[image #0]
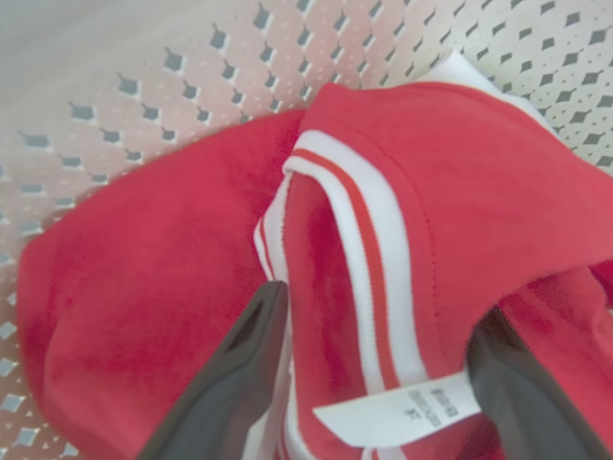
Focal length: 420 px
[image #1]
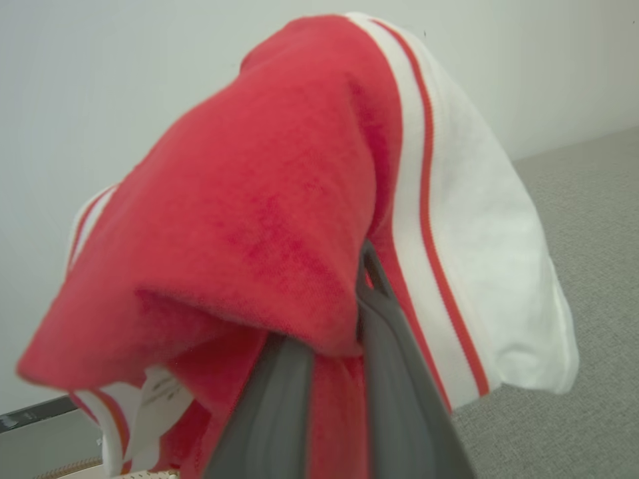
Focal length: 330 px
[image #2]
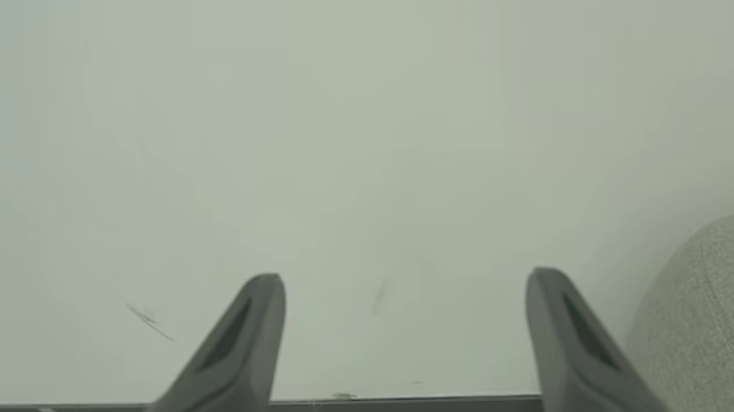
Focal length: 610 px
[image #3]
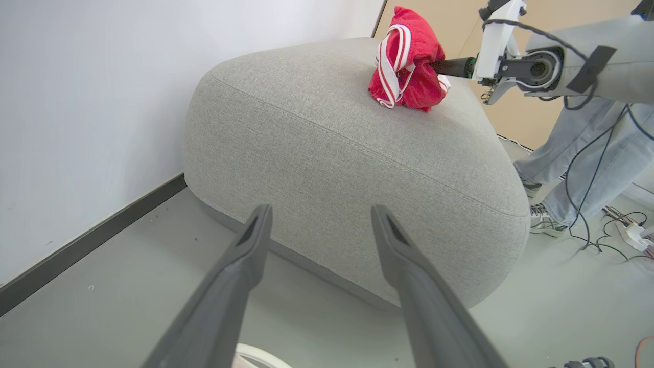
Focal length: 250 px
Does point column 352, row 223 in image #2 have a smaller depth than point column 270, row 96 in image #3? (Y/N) N
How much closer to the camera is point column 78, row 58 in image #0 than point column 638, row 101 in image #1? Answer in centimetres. 60
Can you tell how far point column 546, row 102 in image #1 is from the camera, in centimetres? 64
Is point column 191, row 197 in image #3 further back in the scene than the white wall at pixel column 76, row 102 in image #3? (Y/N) Y
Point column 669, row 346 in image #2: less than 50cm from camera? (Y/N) Y
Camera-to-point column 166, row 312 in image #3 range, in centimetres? 38
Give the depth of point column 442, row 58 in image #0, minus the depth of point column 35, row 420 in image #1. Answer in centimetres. -53
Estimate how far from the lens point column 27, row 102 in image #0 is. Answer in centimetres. 10
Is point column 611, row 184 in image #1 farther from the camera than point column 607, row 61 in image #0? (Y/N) Y
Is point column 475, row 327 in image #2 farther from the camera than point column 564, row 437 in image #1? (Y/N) Y
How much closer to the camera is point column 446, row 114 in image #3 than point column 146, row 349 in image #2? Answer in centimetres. 25
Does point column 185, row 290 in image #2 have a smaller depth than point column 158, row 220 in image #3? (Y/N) N
